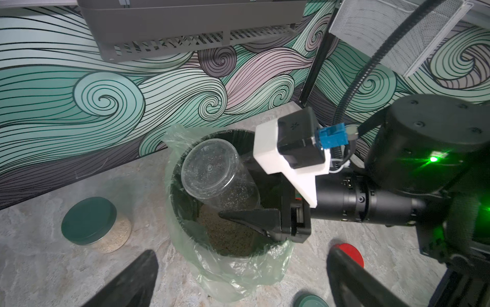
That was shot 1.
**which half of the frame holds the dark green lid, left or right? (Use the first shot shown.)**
Left.

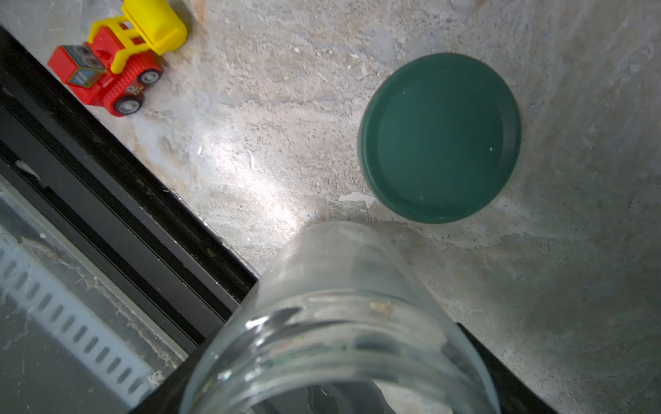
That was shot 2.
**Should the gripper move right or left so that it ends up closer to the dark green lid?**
Right.

